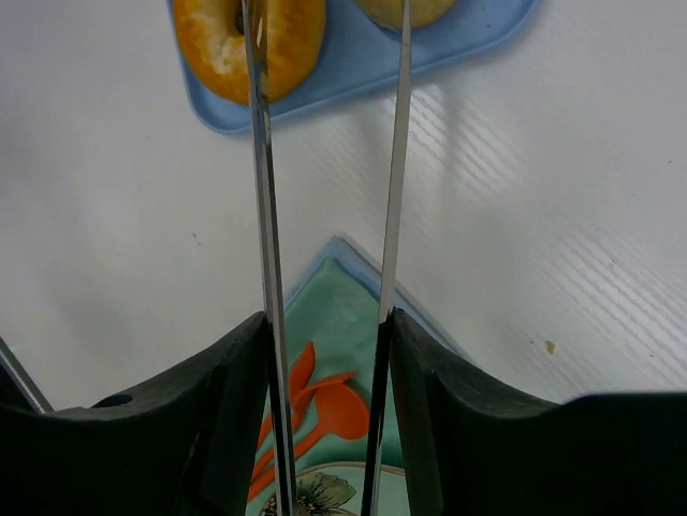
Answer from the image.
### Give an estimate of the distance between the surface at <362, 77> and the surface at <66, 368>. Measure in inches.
about 14.1 inches

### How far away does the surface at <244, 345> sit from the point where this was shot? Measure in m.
about 0.107 metres

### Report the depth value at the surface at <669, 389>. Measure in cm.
about 21.3 centimetres

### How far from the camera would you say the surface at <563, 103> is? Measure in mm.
about 212 millimetres

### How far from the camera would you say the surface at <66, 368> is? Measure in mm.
about 379 millimetres

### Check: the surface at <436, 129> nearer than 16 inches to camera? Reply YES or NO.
YES

